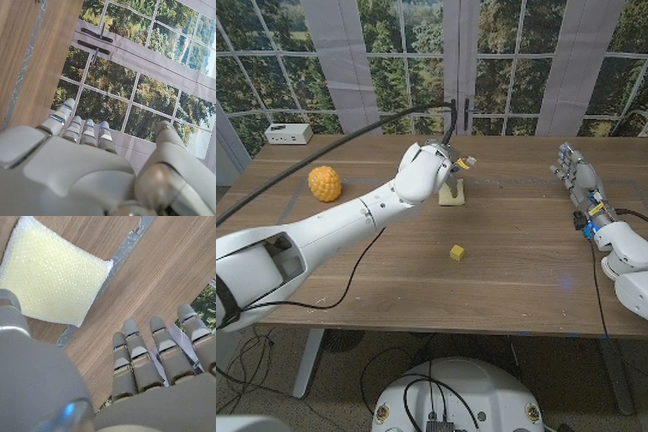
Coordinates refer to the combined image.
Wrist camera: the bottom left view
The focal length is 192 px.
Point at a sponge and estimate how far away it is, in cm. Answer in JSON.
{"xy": [51, 280], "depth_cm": 17.2}
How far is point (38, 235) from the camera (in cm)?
14.3
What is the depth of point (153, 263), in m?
0.269
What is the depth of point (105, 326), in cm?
29.7
